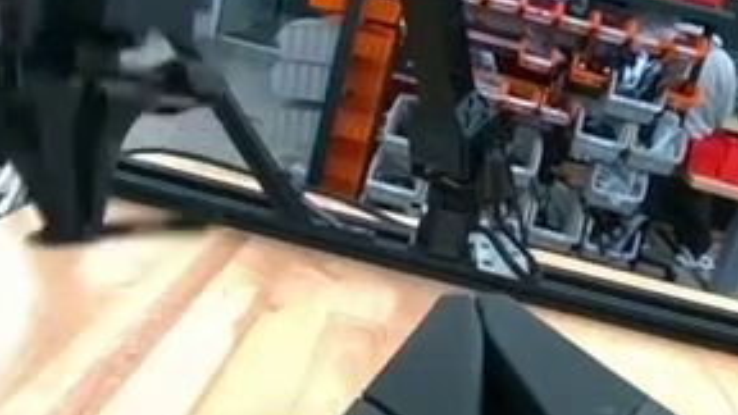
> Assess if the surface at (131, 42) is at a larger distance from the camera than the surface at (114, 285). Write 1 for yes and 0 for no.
0
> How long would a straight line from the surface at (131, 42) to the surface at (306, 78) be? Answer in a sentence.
Measured point to point, the surface at (131, 42) and the surface at (306, 78) are 256 cm apart.
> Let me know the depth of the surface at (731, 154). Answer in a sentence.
The estimated depth of the surface at (731, 154) from the camera is 242 cm.
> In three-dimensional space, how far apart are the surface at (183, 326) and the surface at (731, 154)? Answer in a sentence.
The distance from the surface at (183, 326) to the surface at (731, 154) is 222 cm.
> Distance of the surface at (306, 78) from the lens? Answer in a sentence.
From the look of it, the surface at (306, 78) is 292 cm from the camera.
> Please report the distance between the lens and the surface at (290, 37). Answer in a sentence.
Along the camera's viewing axis, the surface at (290, 37) is 295 cm out.
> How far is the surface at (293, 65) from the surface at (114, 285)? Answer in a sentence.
Going straight from the surface at (293, 65) to the surface at (114, 285) covers 242 cm.
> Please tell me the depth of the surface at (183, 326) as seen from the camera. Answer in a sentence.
The distance from the camera to the surface at (183, 326) is 57 cm.
